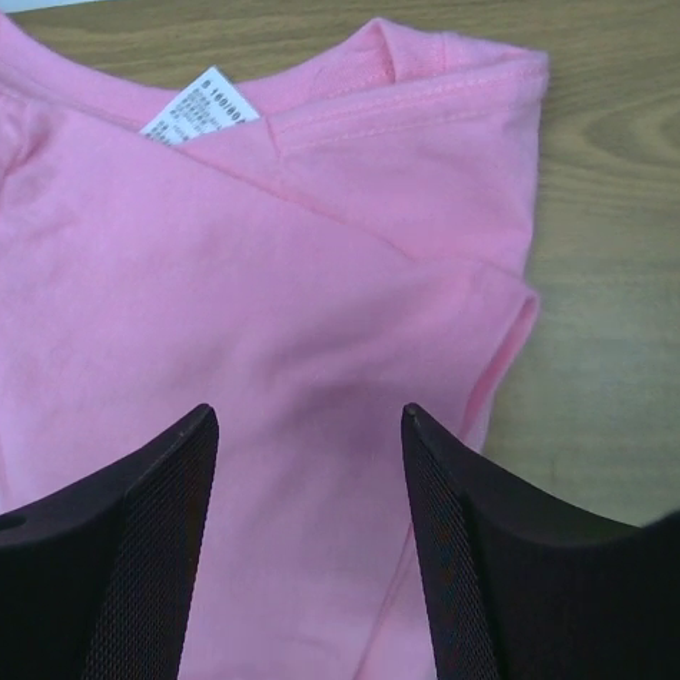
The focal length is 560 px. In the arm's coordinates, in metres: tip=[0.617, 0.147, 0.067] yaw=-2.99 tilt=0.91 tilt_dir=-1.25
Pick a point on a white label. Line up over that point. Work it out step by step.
White label: pixel (204, 103)
Where the gripper would land: (335, 403)
Gap right in the image ~ -0.043 m
Gap up in the image ~ 0.102 m
Image right, in the arm's axes = (cos(yaw), sin(yaw)) = (cos(-2.99), sin(-2.99)) = (-0.989, -0.151)
Image up, in the arm's axes = (-sin(yaw), cos(yaw)) = (0.151, -0.989)
Move = gap right * image right + gap up * image up = -0.043 * (-0.989, -0.151) + 0.102 * (0.151, -0.989) = (0.058, -0.094) m
Goal = tip + move = (0.617, 0.147) + (0.058, -0.094) = (0.675, 0.053) m
Length of the move = sqrt(0.058**2 + (-0.094)**2) = 0.110 m
Lined up before moving (within 0.02 m)? 0.110 >= 0.02, so no
